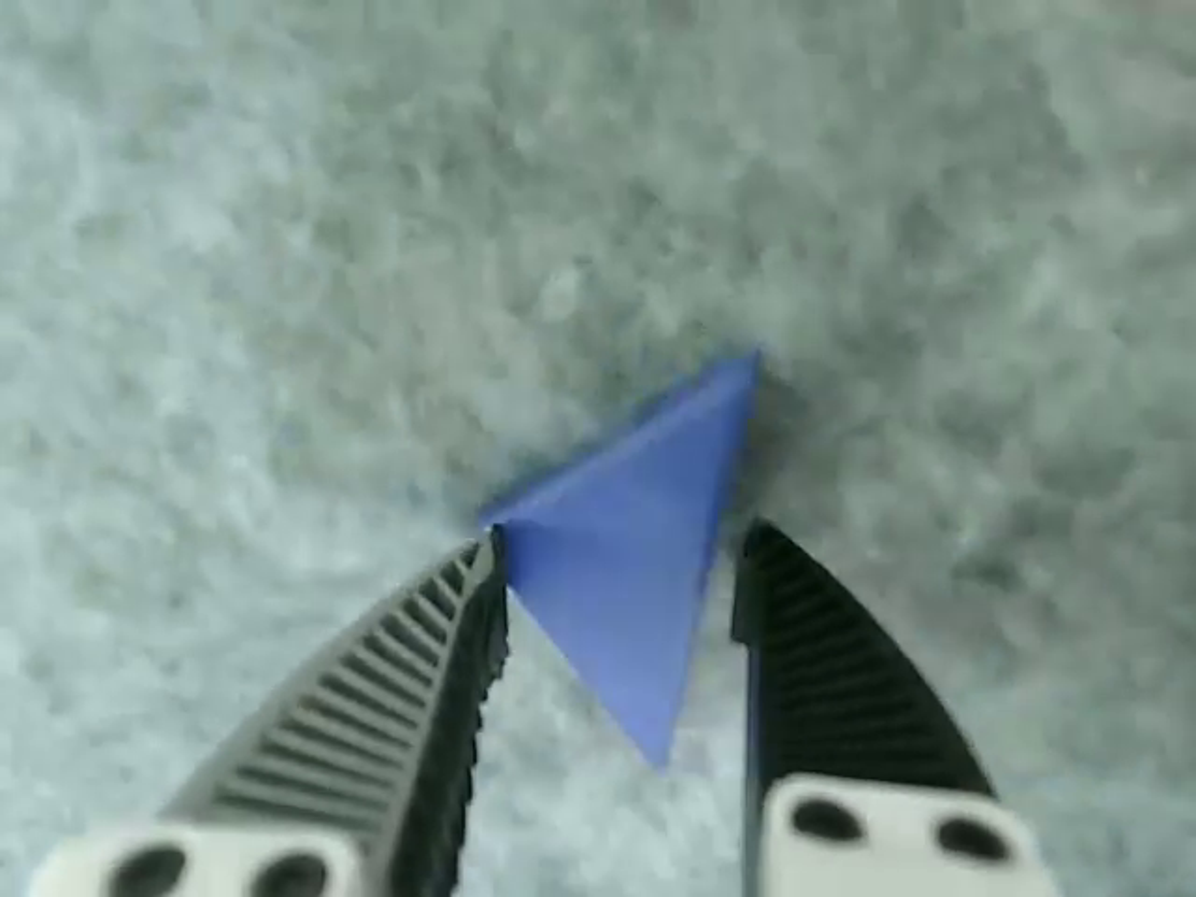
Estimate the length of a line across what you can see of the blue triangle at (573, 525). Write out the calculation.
Real span: about 3.2 cm
Edges: (493, 506), (711, 559)
Span in the image = sqrt((711 - 493)^2 + (559 - 506)^2) = 224 px
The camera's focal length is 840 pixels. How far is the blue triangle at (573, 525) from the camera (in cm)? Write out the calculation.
Depth = focal length * real span / span in the image = 840 * 3.2 / 224 = 12.0 cm
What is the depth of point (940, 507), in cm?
12.1
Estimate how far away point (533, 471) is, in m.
0.121
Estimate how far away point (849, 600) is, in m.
0.107
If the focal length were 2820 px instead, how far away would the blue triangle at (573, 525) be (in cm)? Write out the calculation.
Depth = focal length * real span / span in the image = 2820 * 3.2 / 224 = 40.3 cm
